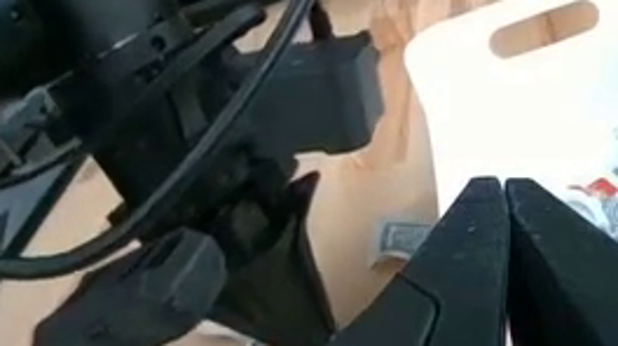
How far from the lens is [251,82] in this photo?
9.93 inches

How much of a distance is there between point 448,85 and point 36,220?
0.342 m

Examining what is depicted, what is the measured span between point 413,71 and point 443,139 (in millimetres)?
39

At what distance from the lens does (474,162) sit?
38.9 cm

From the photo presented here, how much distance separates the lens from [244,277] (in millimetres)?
295

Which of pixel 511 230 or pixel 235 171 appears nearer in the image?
pixel 511 230

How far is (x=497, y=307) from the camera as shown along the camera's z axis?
2.71 inches

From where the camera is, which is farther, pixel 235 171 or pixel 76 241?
pixel 76 241

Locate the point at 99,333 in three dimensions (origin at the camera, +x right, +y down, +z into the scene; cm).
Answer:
(-5.7, 4.5, 23.6)

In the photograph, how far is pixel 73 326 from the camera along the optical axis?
0.787 feet

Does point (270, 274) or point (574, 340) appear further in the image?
point (270, 274)

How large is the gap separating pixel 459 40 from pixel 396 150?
0.103 metres

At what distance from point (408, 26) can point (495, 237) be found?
514 mm

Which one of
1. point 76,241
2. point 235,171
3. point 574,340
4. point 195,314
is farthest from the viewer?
point 76,241

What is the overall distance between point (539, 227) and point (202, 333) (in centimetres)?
32.7

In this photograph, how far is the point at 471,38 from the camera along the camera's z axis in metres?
0.365

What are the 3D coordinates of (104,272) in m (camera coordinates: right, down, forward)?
(-0.061, 0.029, 0.252)

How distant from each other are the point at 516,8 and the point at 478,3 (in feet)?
0.684

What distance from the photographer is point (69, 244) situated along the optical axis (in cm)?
53.2

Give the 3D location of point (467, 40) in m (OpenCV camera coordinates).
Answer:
(0.078, -0.065, 0.365)

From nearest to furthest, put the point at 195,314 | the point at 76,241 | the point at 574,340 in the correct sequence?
the point at 574,340
the point at 195,314
the point at 76,241

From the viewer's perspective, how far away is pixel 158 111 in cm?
27.3

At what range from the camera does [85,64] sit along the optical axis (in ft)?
0.871
